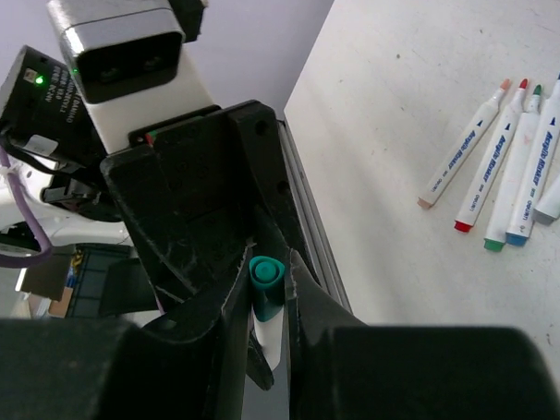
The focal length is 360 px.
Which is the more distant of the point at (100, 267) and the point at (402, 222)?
The point at (100, 267)
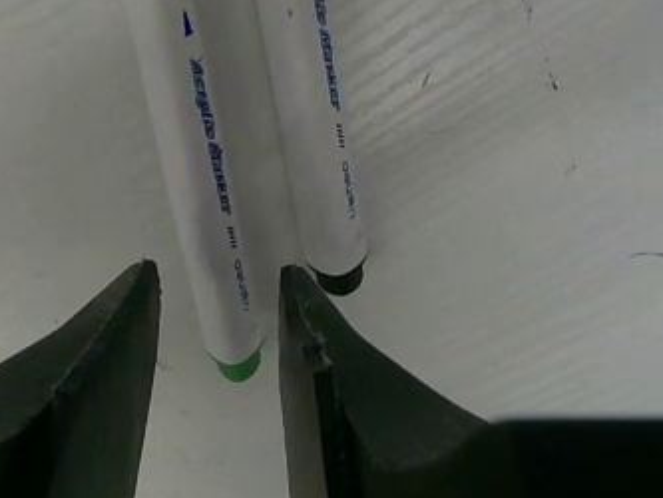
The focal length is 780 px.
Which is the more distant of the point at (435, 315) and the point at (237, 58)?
The point at (435, 315)
